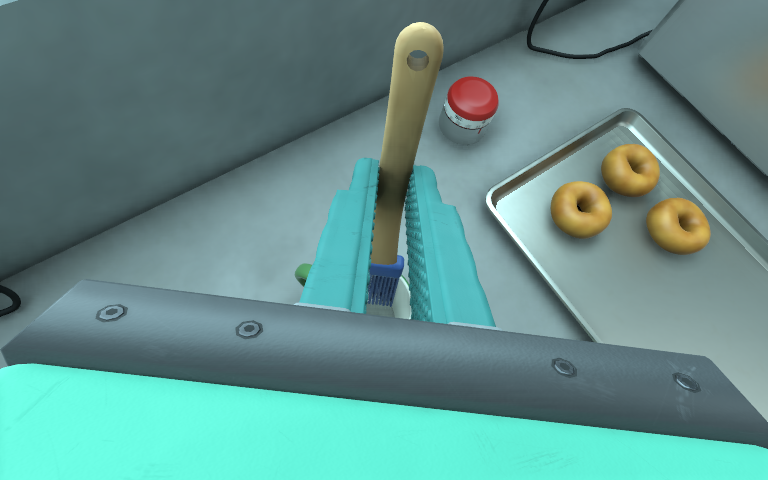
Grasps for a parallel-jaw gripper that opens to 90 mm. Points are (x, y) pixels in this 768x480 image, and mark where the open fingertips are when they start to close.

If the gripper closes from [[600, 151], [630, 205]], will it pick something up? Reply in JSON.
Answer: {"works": true}

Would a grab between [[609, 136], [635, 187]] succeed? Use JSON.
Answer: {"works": false, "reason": "finger_hits_object"}

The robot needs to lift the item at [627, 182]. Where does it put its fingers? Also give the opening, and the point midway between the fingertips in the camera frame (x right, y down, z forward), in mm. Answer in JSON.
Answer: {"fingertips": [[612, 144], [617, 205]], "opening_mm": 90, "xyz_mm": [292, -83, 507]}

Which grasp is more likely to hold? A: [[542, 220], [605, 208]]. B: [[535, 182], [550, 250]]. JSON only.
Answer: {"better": "A", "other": "slips"}

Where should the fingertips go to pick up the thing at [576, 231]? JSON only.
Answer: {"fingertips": [[548, 186], [602, 242]]}

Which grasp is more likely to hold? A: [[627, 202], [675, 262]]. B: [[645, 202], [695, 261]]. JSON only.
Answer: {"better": "B", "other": "slips"}

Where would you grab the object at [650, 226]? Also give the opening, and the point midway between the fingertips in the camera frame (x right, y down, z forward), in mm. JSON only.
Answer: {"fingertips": [[646, 199], [694, 262]], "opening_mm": 90, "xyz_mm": [346, -11, 485]}

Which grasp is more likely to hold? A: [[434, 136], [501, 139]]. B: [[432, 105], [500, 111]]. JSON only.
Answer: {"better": "B", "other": "slips"}

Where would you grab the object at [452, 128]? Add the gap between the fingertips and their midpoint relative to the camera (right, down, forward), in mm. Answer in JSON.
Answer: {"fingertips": [[436, 99], [498, 124]], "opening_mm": 82, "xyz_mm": [103, -157, 492]}

